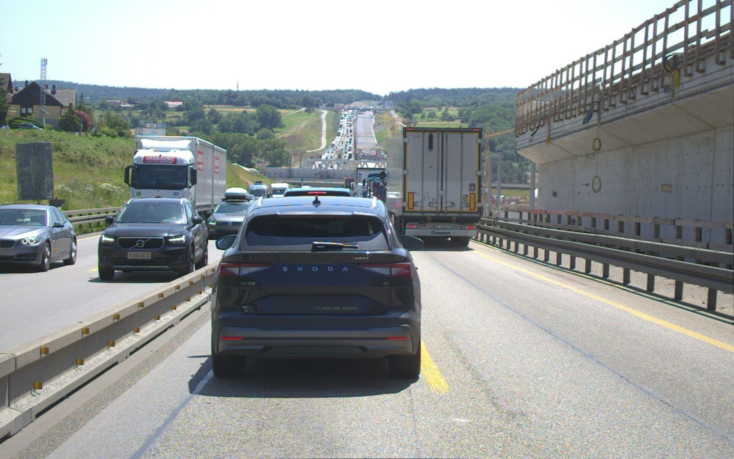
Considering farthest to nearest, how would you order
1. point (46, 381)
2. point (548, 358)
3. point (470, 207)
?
point (470, 207) → point (548, 358) → point (46, 381)

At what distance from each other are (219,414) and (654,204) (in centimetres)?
3283

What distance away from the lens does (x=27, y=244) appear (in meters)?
29.1

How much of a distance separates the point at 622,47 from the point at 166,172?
22.7 m

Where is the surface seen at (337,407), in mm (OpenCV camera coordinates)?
(-207, 1380, 9956)

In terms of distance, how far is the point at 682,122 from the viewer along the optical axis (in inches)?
1381

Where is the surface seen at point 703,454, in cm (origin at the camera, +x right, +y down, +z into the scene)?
(213, 144, 823)

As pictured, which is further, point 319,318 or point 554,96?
point 554,96

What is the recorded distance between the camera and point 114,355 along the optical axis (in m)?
12.0

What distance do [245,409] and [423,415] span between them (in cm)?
136

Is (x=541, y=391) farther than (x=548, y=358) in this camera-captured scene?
No

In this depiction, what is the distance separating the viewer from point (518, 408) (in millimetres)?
9987

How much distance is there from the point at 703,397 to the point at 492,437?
103 inches

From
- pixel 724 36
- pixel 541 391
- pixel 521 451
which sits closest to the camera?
pixel 521 451

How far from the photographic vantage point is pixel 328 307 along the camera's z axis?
1037 cm

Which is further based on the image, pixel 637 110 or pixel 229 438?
pixel 637 110

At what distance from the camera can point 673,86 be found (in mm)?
32969

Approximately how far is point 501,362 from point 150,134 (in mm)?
44845

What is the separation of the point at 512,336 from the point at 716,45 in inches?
653

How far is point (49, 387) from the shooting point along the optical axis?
9.33 metres

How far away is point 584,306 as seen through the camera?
65.2 feet

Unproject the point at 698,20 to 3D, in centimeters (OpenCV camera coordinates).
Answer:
(789, -479, 3097)

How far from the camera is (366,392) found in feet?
35.6
